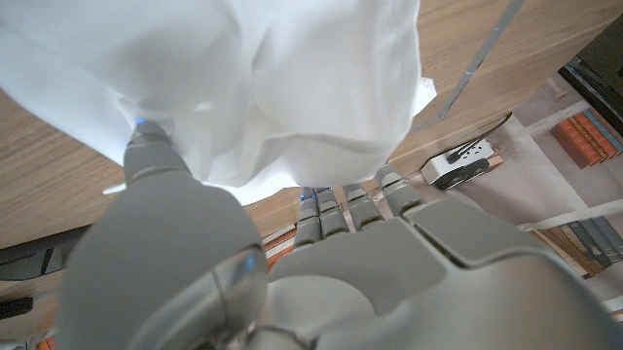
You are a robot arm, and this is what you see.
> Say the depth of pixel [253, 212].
398 millimeters
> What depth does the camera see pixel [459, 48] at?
215 millimeters
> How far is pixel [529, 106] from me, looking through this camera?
495 millimeters
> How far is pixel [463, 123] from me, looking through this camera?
405 millimeters
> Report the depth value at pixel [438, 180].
531 millimeters
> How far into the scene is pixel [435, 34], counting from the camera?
186 millimeters
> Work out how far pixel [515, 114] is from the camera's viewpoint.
510 millimeters
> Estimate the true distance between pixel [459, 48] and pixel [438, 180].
379 millimeters
